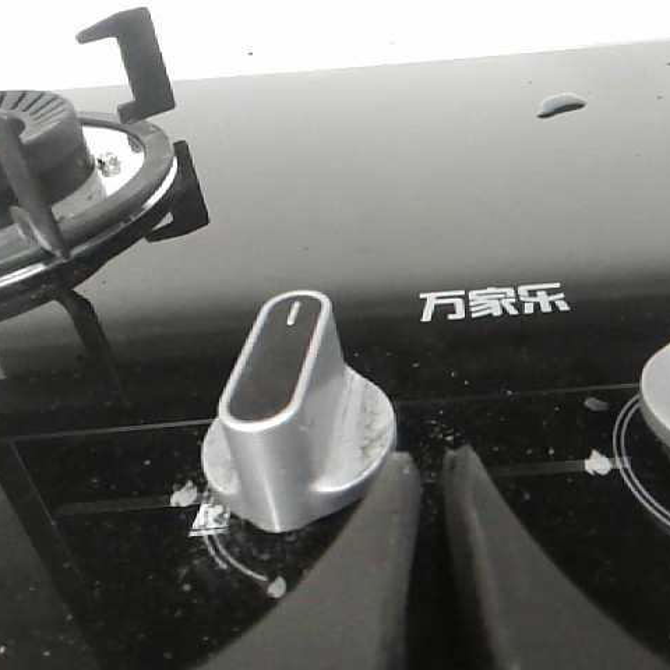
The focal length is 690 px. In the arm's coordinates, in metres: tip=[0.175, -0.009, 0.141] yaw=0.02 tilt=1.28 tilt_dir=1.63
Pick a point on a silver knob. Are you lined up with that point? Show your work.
Silver knob: at (295, 404)
Going straight down, the gripper lands at: (446, 620)
Error right in the image ~ -0.026 m
Error up in the image ~ 0.026 m
Image right, in the arm's axes = (cos(yaw), sin(yaw)) = (cos(0.02), sin(0.02)) = (1.000, 0.020)
Image up, in the arm's axes = (-sin(yaw), cos(yaw)) = (-0.020, 1.000)
Move = error right * image right + error up * image up = -0.026 * (1.000, 0.020) + 0.026 * (-0.020, 1.000) = (-0.027, 0.025) m
Goal = tip + move = (0.175, -0.009) + (-0.027, 0.025) = (0.148, 0.016) m
Distance to move = sqrt((-0.027)**2 + 0.025**2) = 0.037 m
Lined up (within 0.02 m)? 0.037 >= 0.02, so no
